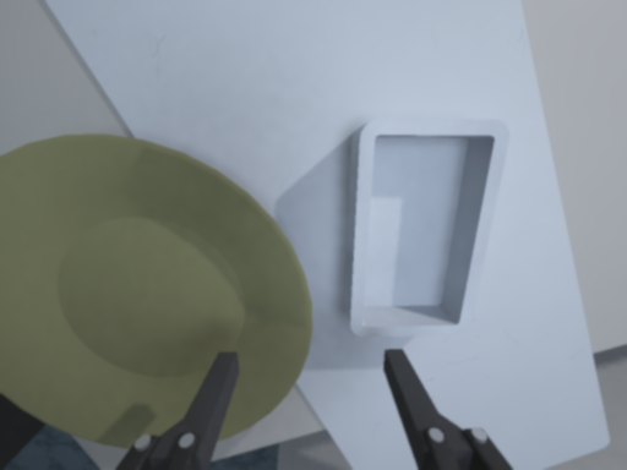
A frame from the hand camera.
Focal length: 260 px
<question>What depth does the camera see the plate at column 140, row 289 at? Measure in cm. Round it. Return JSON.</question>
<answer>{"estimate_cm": 17}</answer>
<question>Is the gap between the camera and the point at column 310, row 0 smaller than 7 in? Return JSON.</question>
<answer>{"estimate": true}</answer>
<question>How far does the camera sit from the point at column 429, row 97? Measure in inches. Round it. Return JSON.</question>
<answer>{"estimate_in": 6}</answer>
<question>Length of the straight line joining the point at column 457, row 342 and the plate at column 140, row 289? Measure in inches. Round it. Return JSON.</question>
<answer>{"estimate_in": 9}</answer>
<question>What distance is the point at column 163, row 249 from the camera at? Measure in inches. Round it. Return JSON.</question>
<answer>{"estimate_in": 6}</answer>
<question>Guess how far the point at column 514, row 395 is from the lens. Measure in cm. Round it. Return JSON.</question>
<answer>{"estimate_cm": 21}</answer>
